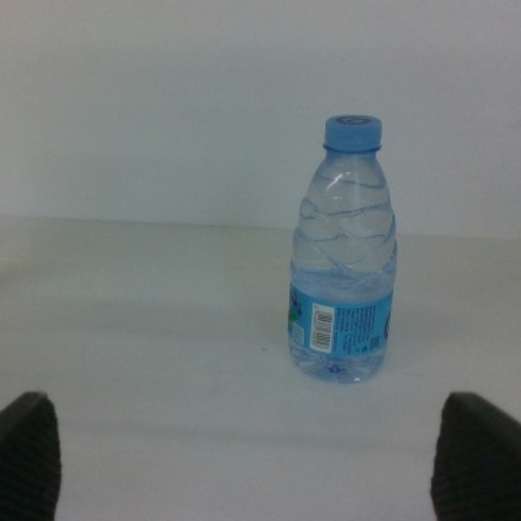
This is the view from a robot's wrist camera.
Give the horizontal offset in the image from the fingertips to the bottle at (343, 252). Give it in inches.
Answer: right 2.7 inches
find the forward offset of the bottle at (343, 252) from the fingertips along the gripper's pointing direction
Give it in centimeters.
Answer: around 26.1 centimeters
